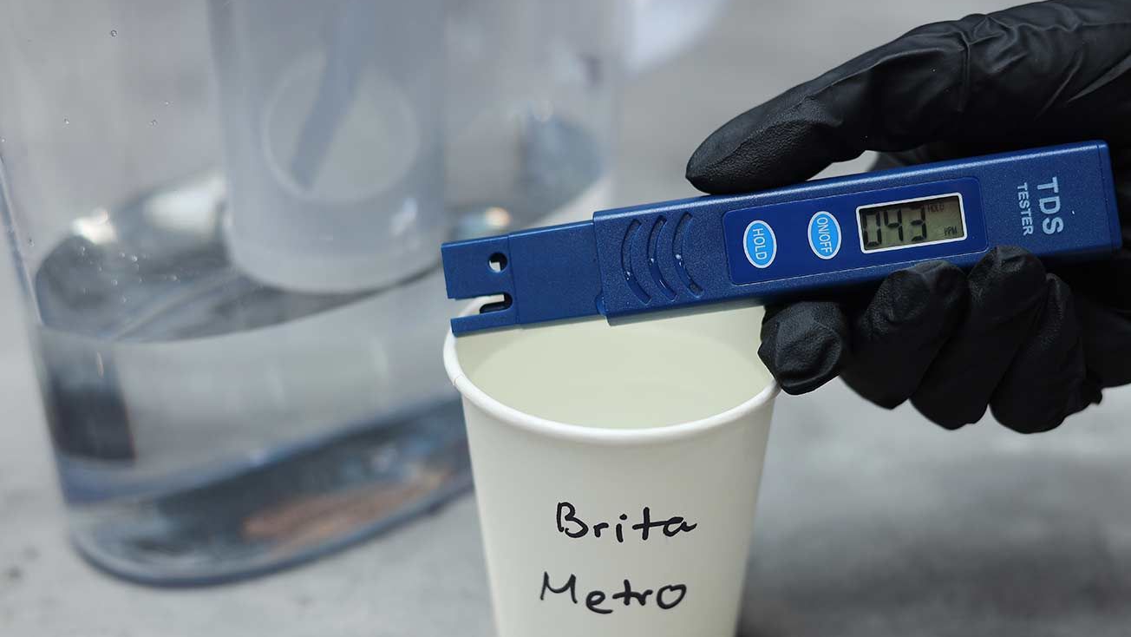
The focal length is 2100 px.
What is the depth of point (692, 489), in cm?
44.4
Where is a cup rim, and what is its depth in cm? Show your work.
Location: (588, 430)
Edge pixels: (460, 396), (775, 396)
Span in pixels = 775 - 460 = 315 px
Actual span ≈ 6.5 cm
Depth = focal length * actual span / span in pixels = 2100 * 6.5 / 315 = 43.3 cm
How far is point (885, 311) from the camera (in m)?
0.435
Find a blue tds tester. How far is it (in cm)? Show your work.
Location: (791, 236)
Edge pixels: (447, 288), (1114, 194)
Span in pixels = sqrt((1114 - 447)^2 + (288 - 194)^2) = 674 px
Actual span ≈ 14.0 cm
Depth = focal length * actual span / span in pixels = 2100 * 14.0 / 674 = 43.6 cm
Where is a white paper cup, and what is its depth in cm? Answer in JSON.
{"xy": [604, 488], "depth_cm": 43.9}
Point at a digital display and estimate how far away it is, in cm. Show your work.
Location: (911, 223)
Edge pixels: (859, 231), (962, 215)
Span in pixels = sqrt((962 - 859)^2 + (231 - 215)^2) = 104 px
Actual span ≈ 2.2 cm
Depth = focal length * actual span / span in pixels = 2100 * 2.2 / 104 = 44.4 cm
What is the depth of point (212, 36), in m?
0.494
